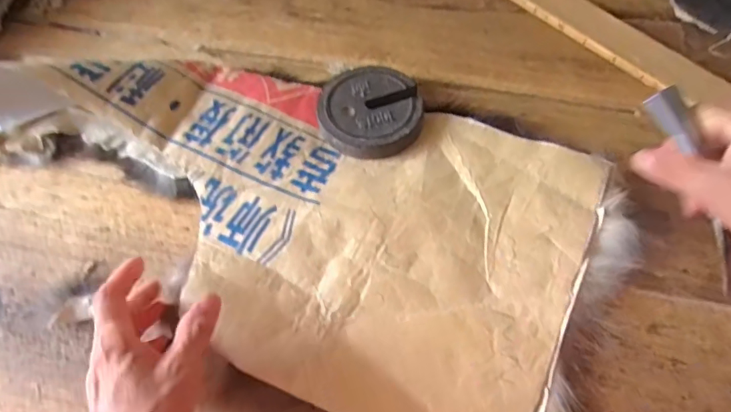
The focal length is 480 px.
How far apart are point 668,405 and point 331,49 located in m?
0.427

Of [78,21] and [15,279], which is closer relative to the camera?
[15,279]

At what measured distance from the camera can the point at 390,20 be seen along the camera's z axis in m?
0.521

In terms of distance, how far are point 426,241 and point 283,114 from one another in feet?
0.610

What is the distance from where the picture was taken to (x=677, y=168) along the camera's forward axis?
0.318 metres

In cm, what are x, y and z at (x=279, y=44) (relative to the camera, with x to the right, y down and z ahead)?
(-9.1, -17.2, 51.6)

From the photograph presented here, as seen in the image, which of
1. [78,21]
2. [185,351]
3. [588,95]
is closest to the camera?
[185,351]

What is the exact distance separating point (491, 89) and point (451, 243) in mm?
176

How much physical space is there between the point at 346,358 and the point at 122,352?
5.88 inches

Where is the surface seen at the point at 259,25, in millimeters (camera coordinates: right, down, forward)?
(-115, -196, 528)

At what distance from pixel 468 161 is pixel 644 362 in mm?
204

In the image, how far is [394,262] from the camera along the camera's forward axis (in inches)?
15.19

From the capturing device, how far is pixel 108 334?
29.7cm

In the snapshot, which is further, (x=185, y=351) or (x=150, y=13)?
(x=150, y=13)

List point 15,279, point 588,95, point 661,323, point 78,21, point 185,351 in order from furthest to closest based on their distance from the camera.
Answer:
point 78,21, point 588,95, point 15,279, point 661,323, point 185,351

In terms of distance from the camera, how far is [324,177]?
1.411 ft

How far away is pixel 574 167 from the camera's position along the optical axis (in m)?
0.406

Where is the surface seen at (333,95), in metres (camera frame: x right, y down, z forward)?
(-0.030, -0.103, 0.453)

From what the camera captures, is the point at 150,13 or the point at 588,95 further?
the point at 150,13

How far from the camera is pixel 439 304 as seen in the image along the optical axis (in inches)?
14.55

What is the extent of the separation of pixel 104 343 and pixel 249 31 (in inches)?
14.14

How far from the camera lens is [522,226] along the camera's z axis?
393mm

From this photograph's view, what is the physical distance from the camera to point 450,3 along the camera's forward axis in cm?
53.0
